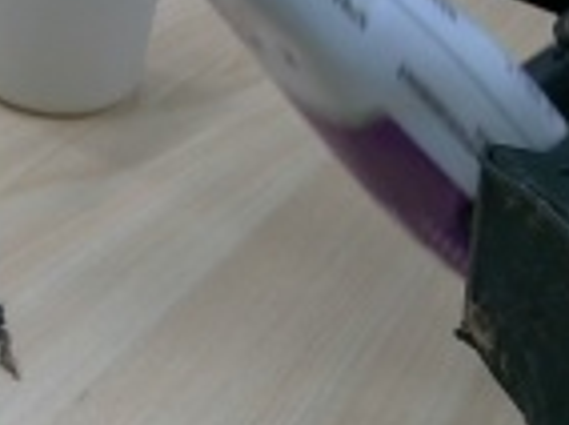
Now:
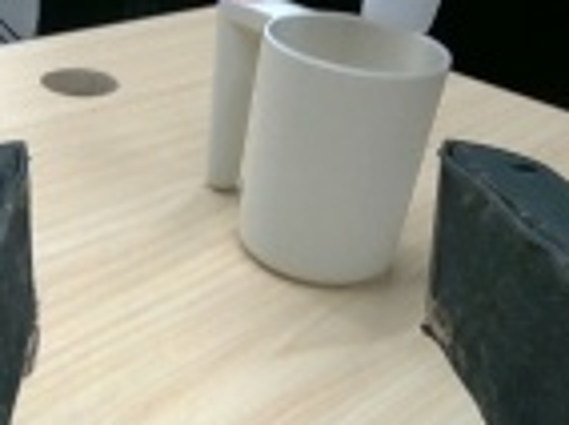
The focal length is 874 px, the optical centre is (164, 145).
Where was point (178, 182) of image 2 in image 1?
out of view
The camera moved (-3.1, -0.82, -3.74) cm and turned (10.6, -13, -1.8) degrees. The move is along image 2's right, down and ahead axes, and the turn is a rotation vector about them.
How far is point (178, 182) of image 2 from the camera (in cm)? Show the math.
In image 1: out of view, so can't triangulate
Estimated depth: about 43.3 cm
